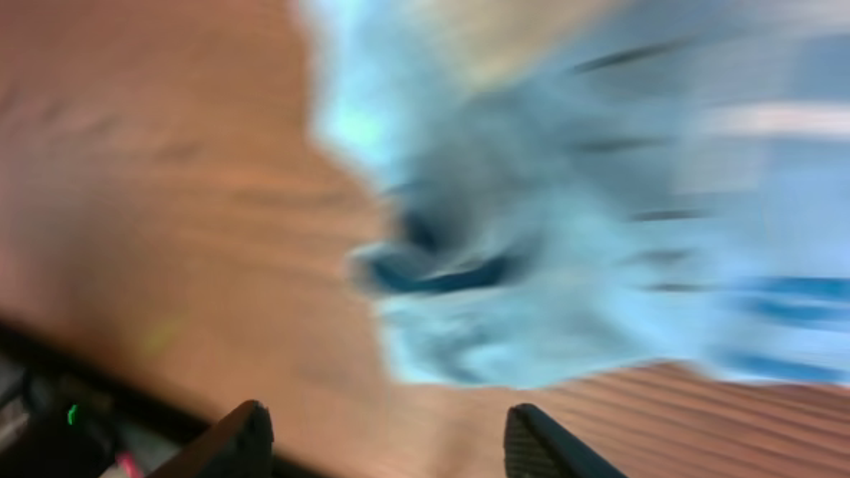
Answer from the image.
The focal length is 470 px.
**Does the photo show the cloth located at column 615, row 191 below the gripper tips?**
No.

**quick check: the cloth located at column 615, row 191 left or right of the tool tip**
Right.

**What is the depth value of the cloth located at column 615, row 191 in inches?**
5.9 in.

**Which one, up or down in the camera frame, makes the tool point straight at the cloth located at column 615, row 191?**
Up.

